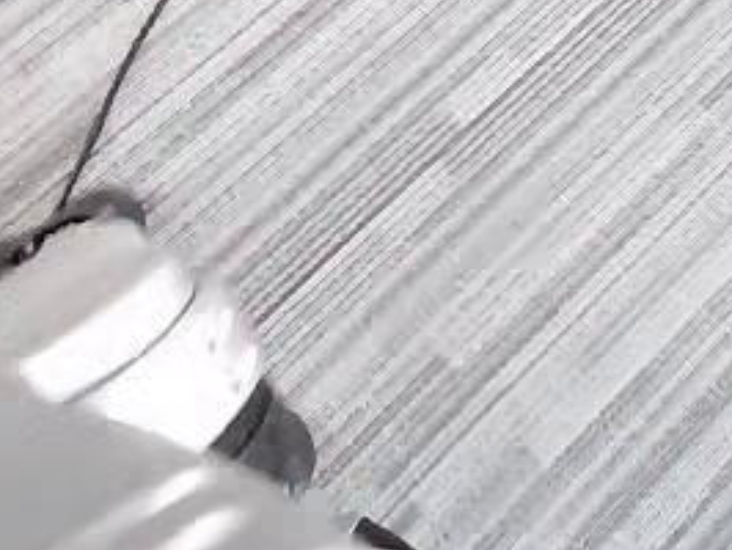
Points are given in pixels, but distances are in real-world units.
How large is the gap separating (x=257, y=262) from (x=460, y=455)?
20.1 cm

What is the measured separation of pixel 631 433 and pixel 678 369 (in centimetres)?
5.9

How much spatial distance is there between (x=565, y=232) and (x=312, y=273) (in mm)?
194

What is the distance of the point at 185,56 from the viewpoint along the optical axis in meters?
0.563

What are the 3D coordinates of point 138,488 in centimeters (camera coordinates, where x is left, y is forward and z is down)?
(5.5, 21.3, 5.3)

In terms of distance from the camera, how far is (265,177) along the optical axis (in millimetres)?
584

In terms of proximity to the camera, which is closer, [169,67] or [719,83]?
[169,67]

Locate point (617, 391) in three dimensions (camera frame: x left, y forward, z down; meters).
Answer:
(-0.172, 0.700, 0.080)

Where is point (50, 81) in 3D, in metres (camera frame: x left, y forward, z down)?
(0.202, 0.532, -0.126)

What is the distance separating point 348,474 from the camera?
0.625 metres

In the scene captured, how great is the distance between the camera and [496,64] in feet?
2.129

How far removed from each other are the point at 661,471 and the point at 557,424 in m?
0.089

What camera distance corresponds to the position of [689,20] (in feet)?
2.314

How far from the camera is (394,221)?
2.048ft

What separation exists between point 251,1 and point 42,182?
0.625 feet

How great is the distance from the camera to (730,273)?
0.731 m

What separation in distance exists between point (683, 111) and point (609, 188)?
83 mm

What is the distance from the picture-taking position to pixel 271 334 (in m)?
0.589

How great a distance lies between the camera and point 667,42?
69.9cm

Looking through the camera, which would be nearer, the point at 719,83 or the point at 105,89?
the point at 105,89
